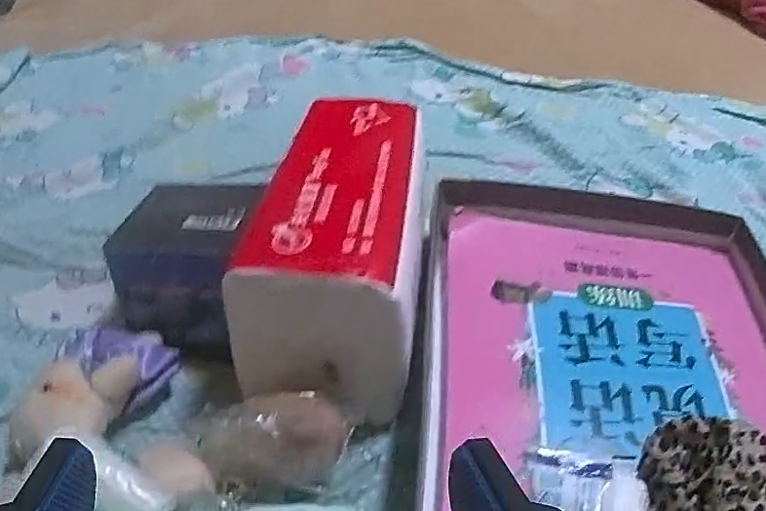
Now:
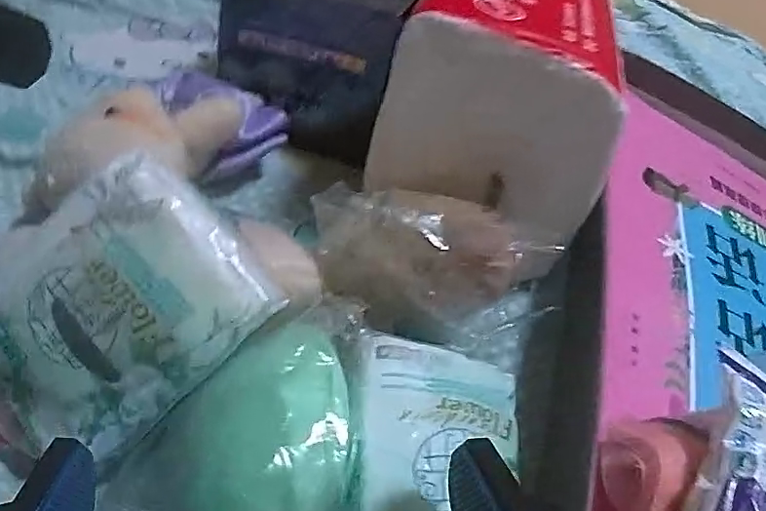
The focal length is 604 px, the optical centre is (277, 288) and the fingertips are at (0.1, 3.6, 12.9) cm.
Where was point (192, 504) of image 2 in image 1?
out of view
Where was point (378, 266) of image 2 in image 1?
[245, 458]
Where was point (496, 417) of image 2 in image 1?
out of view
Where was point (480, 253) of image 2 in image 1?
[307, 435]
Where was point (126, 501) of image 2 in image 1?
out of view
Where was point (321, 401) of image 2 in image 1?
out of view
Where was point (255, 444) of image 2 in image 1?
out of view
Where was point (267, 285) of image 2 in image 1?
[160, 497]
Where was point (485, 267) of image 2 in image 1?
[315, 443]
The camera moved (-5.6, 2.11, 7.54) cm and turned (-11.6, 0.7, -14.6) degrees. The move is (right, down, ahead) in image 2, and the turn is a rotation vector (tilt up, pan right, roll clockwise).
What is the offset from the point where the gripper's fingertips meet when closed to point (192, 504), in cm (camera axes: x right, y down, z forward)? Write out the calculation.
Match in image 1: out of view, so can't triangulate
Depth by eye ≈ 12.5 cm
Right of the camera ≈ -1.9 cm
Down from the camera ≈ 4.7 cm
Offset = (right, down, depth) − fingertips = (-1.9, 4.7, 12.5) − (0.1, 3.6, 12.9) = (-2.0, 1.1, -0.4) cm
Would closing now pinch that exact spot? yes
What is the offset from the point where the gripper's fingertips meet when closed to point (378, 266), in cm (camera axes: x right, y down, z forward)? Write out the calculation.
Match in image 1: (245, 458)
Lens distortion: small
Without the rotation = (245, 458) rotated by (11.6, -0.7, 14.6) degrees = (214, 319)
Disparity in x = 214 − 378 = -164 px
Pixels from centre = 214 − 277 = -63 px
Depth = (focal length × move right − pixels from centre × move ahead) ÷ disparity = (604 × (-5.6) − (-63) × 7.54) ÷ (-164) = (-3382.4 − (-475.02)) ÷ (-164) = -2907.38 ÷ (-164) = 17.7 cm
Right of the camera = (x − centre x) × depth ÷ focal length = (378 − 277) × 17.7 ÷ 604 = 3.0 cm
Down from the camera = (y − centre y) × depth ÷ focal length = (266 − 288) × 17.7 ÷ 604 = -0.6 cm
Offset = (right, down, depth) − fingertips = (3.0, -0.6, 17.7) − (0.1, 3.6, 12.9) = (2.9, -4.2, 4.8) cm
Would closing now pinch that exact spot? no
